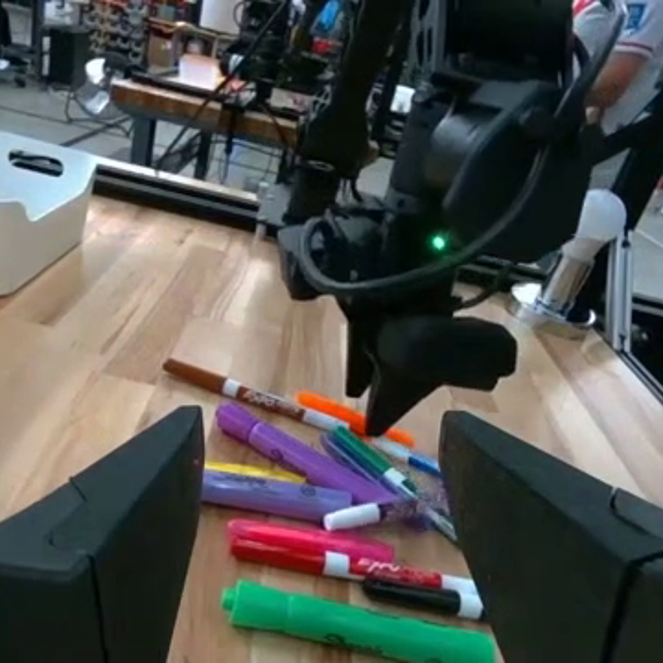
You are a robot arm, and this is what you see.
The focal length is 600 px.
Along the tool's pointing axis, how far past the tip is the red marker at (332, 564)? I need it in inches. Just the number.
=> 5
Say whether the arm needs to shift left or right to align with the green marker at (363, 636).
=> right
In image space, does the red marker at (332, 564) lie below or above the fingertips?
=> below
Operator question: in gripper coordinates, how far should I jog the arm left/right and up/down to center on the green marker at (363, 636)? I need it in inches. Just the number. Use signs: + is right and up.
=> 1, -6
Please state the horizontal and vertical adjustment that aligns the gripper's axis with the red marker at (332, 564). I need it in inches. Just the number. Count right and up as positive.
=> 1, -6
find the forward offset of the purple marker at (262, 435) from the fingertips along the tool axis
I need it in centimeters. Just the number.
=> 22
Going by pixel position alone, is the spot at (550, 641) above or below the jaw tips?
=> below
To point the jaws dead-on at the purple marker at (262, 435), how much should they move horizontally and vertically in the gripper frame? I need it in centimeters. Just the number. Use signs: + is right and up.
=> -2, -12
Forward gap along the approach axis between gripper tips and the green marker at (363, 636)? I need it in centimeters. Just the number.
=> 10
